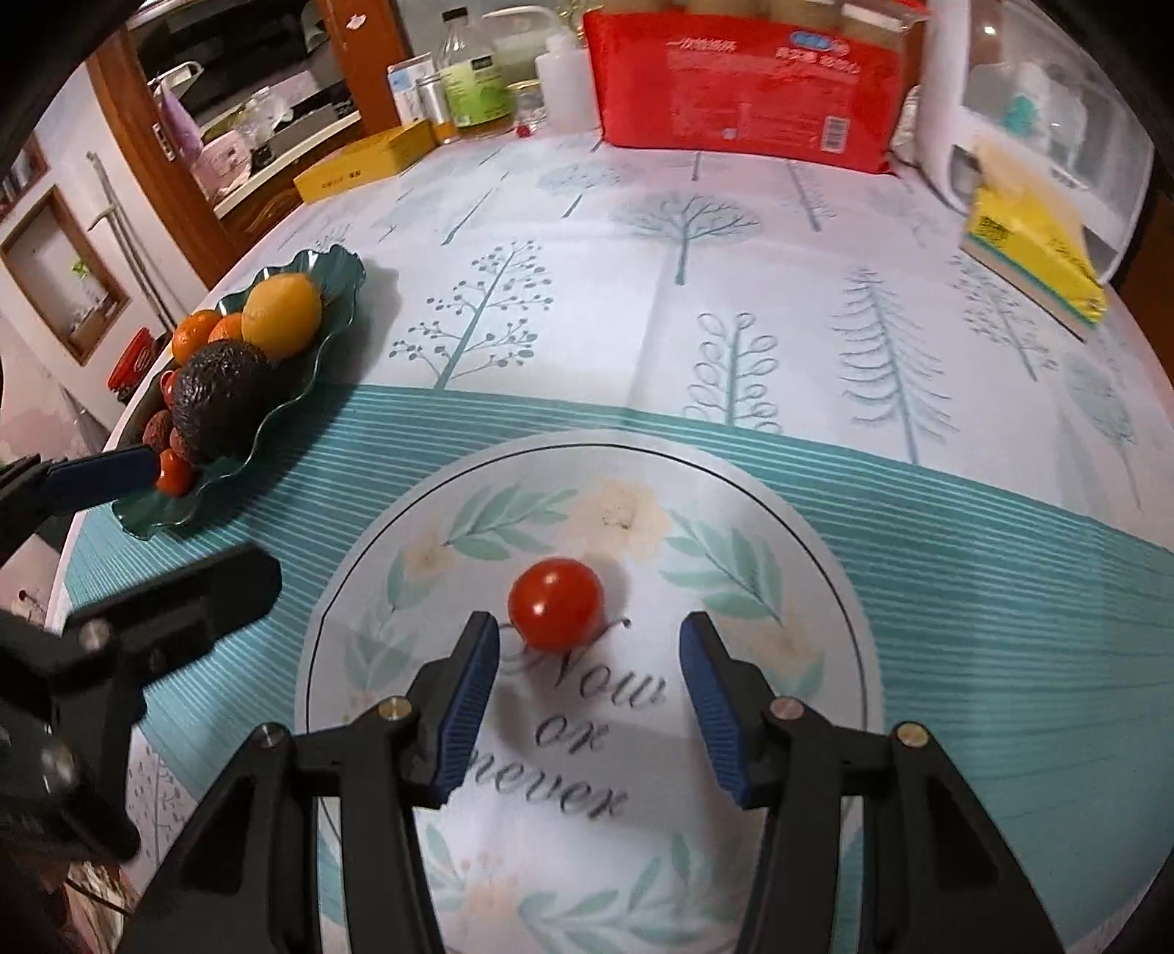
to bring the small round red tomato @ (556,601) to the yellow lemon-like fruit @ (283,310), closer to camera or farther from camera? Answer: Farther
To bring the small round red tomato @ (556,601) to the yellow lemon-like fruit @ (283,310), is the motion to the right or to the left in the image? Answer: Left
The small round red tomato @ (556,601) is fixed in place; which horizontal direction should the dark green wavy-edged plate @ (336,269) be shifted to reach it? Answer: Right
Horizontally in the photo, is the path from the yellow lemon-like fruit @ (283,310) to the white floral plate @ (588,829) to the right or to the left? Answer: Right
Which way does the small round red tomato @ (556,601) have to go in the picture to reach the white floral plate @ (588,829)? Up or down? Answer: Down
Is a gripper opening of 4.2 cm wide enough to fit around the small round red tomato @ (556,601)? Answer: Yep
